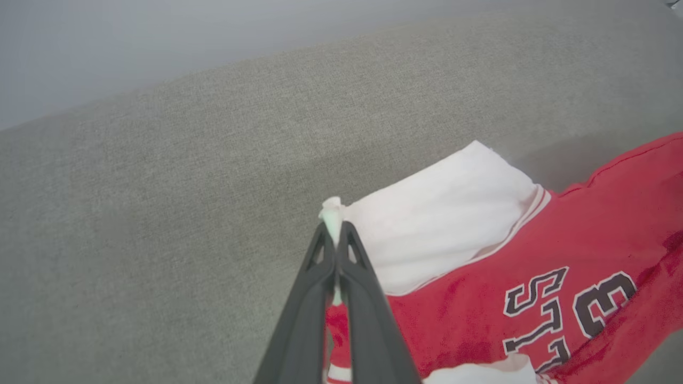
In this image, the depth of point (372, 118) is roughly 259 mm.
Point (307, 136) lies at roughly 247 mm from the camera.
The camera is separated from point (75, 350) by 182 mm.
